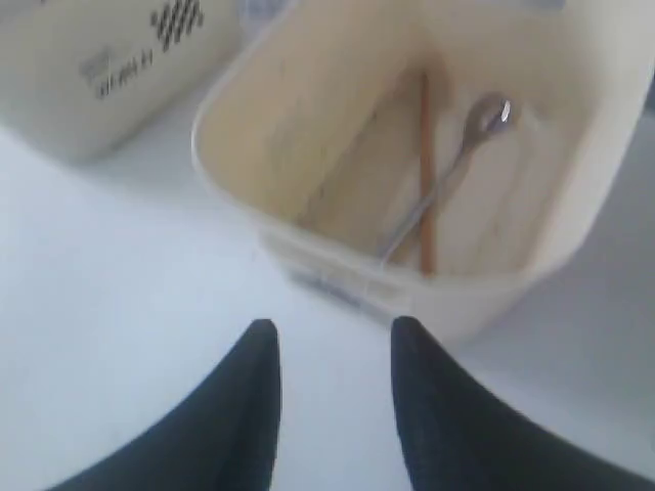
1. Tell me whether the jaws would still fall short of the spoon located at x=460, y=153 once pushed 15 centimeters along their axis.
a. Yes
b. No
a
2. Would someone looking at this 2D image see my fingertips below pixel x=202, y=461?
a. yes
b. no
b
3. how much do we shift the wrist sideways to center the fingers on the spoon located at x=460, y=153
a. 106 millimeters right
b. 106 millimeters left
a
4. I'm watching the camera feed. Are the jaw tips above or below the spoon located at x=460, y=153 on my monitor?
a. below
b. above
a
